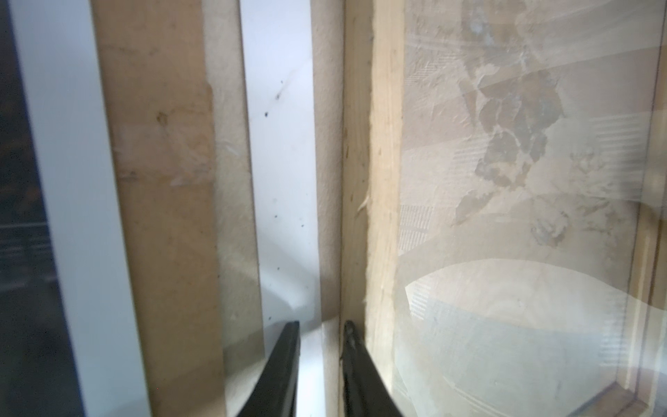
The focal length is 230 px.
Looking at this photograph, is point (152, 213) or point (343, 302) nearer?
point (152, 213)

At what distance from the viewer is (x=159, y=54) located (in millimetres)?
71

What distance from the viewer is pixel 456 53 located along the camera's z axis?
0.12 m

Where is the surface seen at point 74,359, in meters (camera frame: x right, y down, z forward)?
(-0.073, 0.044, 0.069)

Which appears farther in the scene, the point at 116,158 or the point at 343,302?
the point at 343,302

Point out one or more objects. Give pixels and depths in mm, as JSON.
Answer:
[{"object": "brown backing board", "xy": [162, 181], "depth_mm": 74}]

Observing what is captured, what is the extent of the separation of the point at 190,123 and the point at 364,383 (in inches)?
3.50

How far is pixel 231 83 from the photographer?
0.08m

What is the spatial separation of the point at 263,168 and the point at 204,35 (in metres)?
0.04

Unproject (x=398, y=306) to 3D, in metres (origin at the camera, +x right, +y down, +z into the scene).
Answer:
(0.040, 0.050, 0.118)

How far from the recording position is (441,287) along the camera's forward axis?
0.13 m

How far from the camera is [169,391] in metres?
0.08

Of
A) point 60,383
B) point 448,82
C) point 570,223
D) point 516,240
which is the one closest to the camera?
point 60,383

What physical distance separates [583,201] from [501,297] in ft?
0.35

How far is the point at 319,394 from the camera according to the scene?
0.343ft

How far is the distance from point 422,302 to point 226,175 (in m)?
0.11

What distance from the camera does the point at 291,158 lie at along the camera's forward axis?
90mm

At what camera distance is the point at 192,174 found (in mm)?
77
